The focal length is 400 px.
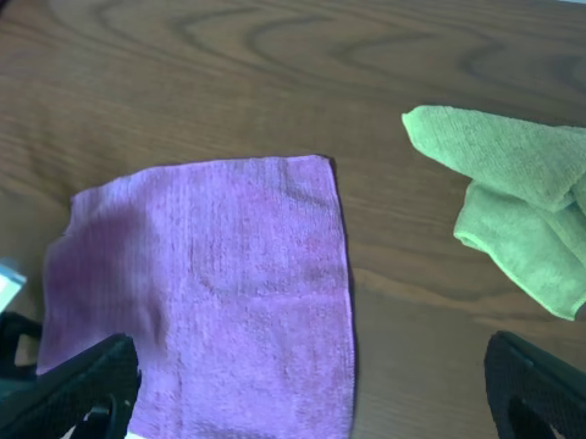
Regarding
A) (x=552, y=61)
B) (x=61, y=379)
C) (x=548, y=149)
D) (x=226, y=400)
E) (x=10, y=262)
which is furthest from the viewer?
(x=10, y=262)

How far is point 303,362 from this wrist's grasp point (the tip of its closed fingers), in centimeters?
28.8

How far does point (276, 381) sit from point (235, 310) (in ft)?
0.25

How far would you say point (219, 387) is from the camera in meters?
0.37

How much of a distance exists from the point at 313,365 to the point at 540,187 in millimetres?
249

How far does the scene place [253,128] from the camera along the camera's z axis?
43.0cm

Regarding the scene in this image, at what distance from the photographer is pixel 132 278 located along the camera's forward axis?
0.41 metres

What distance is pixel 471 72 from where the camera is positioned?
407mm

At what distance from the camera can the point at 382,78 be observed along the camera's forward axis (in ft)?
1.38

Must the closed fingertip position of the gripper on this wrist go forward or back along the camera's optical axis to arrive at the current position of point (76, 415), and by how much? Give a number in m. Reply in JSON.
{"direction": "back", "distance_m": 0.022}

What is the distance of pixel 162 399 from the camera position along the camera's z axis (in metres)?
0.38

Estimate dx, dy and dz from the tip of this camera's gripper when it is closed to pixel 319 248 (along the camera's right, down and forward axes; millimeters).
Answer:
(23, -6, 293)

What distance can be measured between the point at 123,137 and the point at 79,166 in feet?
0.19

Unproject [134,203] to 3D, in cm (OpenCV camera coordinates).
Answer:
(-16.9, -1.8, 42.8)

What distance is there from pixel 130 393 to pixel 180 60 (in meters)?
0.44

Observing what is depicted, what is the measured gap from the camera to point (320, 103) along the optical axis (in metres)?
0.42

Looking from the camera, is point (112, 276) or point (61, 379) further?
point (112, 276)

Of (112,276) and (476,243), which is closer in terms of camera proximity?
(476,243)

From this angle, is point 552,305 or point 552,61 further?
point 552,61

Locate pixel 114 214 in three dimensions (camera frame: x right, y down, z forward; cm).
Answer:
(-19.1, -0.6, 42.9)

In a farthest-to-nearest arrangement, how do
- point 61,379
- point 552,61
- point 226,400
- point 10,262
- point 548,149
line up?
point 10,262 > point 552,61 > point 226,400 > point 548,149 > point 61,379

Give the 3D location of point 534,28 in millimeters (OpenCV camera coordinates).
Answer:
(256, -203, 407)

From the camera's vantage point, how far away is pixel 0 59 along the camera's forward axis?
1.651 ft

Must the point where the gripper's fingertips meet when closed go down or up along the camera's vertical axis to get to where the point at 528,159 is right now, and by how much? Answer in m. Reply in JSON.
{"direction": "up", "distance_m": 0.085}

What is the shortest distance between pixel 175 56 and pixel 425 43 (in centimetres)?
28.5

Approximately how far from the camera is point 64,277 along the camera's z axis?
16.58 inches

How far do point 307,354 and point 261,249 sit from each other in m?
0.11
